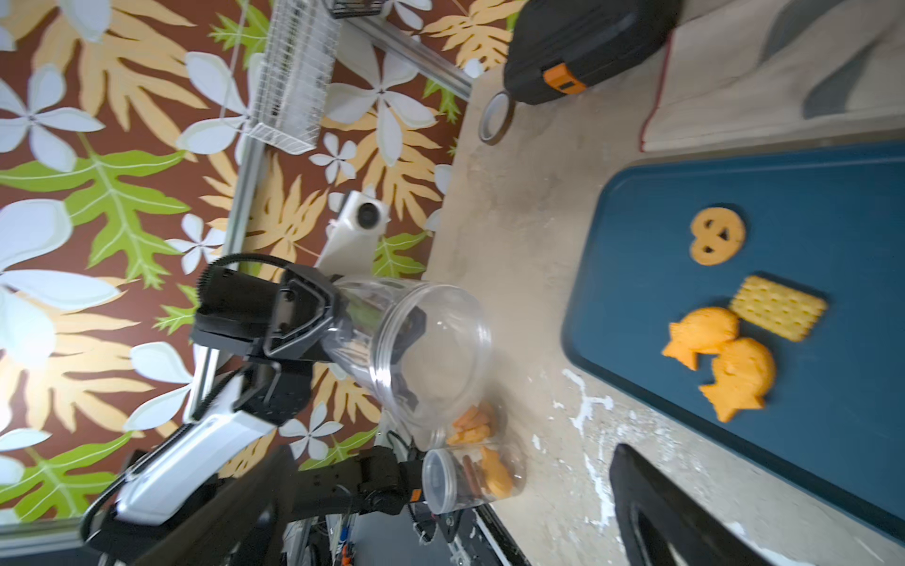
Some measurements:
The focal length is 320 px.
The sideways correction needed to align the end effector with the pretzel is 23.3 cm right.
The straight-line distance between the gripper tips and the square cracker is 28.4 cm.
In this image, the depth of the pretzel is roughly 27.9 cm.
